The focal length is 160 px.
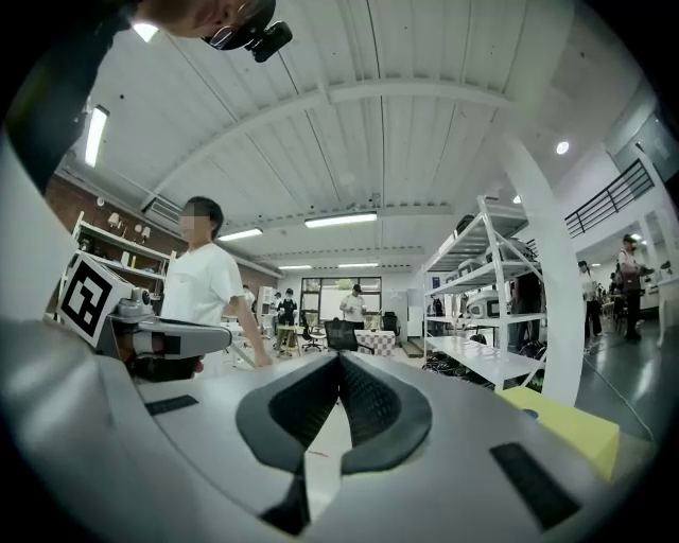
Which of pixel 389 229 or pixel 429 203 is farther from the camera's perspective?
pixel 389 229

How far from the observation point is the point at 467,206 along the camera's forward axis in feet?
7.229

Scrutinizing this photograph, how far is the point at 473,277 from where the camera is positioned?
113.7cm

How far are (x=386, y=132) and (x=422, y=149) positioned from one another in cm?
46.8

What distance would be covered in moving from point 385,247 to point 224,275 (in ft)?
13.071

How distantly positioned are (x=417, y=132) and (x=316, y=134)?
1.040 meters

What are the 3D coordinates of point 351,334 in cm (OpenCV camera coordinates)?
(15.0, 88.1, 219.0)

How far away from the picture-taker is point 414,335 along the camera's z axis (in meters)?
4.600

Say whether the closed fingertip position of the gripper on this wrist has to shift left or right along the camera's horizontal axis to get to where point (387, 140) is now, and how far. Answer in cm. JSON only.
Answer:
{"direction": "right", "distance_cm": 50.3}

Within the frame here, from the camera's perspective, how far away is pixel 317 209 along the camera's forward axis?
269.3 centimetres

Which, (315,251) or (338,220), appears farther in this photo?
(315,251)

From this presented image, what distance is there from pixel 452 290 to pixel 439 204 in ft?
4.687

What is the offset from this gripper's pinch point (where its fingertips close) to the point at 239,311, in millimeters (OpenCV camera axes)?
(-493, 137, 594)

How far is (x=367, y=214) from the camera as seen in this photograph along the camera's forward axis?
2.209 metres

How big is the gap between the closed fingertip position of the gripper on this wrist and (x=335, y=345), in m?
2.153

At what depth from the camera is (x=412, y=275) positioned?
4944 mm

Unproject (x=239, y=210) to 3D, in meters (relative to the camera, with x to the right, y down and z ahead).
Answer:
(-1.907, -1.165, 2.603)

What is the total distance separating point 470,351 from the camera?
4.603ft

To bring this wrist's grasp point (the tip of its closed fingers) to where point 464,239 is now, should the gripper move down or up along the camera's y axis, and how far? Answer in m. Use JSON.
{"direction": "up", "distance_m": 0.395}

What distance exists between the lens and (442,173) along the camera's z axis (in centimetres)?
169.0

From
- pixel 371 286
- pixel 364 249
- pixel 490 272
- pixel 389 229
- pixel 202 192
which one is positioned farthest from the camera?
pixel 371 286

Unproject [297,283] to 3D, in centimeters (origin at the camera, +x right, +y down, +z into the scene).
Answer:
(-137.2, 35.0, 494.8)

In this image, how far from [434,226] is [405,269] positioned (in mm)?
2160

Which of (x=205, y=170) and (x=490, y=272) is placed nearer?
(x=490, y=272)

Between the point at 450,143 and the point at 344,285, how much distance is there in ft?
13.343

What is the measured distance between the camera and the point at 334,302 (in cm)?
471.7

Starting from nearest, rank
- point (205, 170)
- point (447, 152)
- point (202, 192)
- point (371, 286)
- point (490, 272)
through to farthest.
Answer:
point (490, 272) → point (447, 152) → point (205, 170) → point (202, 192) → point (371, 286)
